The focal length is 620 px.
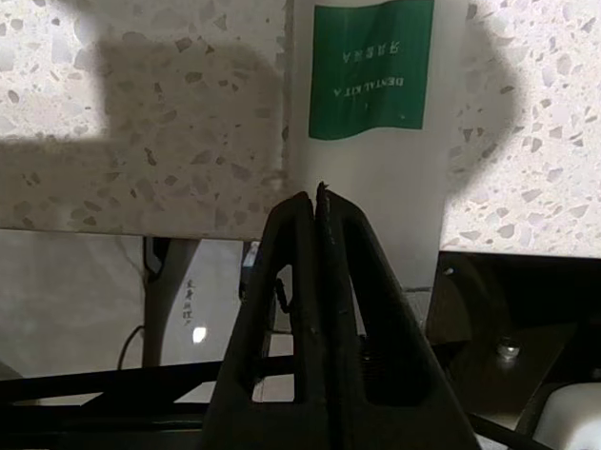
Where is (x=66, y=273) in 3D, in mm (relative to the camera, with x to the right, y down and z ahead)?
(-420, 87, 1091)

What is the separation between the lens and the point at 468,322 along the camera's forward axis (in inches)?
12.47

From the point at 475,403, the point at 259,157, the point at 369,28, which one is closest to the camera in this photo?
the point at 369,28

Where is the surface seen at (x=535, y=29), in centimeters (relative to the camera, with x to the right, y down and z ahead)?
(5.4, -4.5, 14.8)

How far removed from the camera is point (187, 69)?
0.456ft

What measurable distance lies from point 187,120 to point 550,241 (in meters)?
0.105

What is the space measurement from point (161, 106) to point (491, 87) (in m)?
0.078

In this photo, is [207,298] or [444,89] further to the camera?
[207,298]

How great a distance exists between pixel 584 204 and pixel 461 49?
0.200 feet

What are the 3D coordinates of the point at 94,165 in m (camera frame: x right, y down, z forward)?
(-0.049, -0.014, 0.145)

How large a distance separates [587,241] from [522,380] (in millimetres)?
102

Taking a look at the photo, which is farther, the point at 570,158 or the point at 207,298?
the point at 207,298

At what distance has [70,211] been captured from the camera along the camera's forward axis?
15.0 cm

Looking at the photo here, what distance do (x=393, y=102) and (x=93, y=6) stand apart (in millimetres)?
68

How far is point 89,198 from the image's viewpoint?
0.490 ft

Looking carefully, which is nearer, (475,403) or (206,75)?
(206,75)

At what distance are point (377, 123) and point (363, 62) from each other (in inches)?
0.61

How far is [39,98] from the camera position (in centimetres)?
13.6

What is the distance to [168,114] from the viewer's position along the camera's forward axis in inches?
5.63

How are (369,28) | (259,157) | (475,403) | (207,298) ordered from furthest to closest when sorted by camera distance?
(207,298) → (475,403) → (259,157) → (369,28)

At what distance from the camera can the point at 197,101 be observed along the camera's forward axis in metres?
0.143

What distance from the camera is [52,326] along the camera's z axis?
1143 mm

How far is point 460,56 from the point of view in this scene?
148 millimetres
